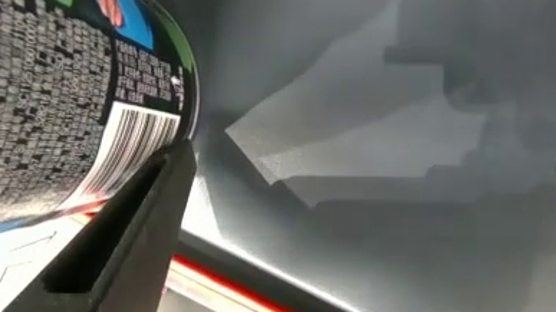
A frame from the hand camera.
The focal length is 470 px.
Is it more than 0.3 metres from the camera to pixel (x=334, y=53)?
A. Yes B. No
B. No
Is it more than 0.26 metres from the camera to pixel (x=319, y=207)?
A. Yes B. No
B. No
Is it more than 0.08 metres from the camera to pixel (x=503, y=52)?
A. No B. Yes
B. Yes
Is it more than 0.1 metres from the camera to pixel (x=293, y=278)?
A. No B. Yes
B. Yes
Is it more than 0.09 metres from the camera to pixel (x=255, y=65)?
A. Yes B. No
A. Yes
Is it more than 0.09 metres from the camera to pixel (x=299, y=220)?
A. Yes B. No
A. Yes
